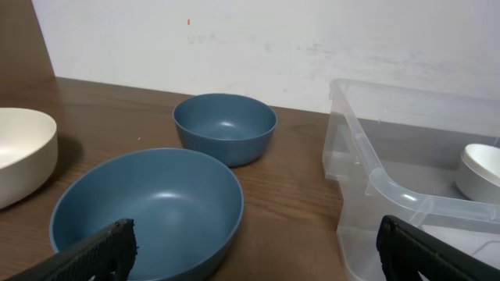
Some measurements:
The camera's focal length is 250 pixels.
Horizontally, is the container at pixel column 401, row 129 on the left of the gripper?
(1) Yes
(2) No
2
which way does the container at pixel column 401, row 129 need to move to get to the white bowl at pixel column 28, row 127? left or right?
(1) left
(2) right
1
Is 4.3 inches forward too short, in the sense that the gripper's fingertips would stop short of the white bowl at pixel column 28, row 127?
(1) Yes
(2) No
1
